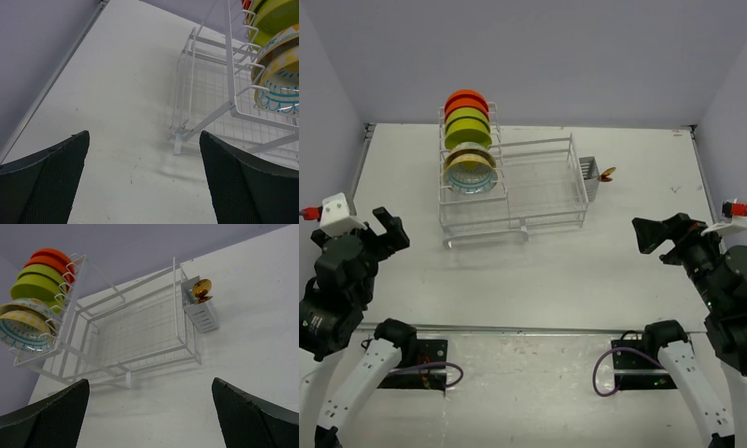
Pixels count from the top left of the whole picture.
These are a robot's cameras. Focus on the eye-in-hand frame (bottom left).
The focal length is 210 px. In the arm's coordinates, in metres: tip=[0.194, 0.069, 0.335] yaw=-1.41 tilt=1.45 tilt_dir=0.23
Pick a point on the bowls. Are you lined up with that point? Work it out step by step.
Bowls: at (32, 287)
Where the gripper would land if lowered straight down: (241, 441)
Gap right in the picture ≈ -0.309 m
Gap up in the picture ≈ 0.296 m
Picture right, in the arm's axes = (cos(yaw), sin(yaw)) = (cos(-1.41), sin(-1.41)) = (0.160, -0.987)
Picture up, in the arm's axes = (-sin(yaw), cos(yaw)) = (0.987, 0.160)
Move = gap right · picture right + gap up · picture up = -0.309 · (0.160, -0.987) + 0.296 · (0.987, 0.160) = (0.243, 0.352) m
New position = tip + move = (0.194, 0.069) + (0.243, 0.352) = (0.437, 0.421) m
Length of the move = √(0.243² + 0.352²) = 0.428 m
Lined up (within 0.02 m)? 0.428 ≥ 0.02, so no
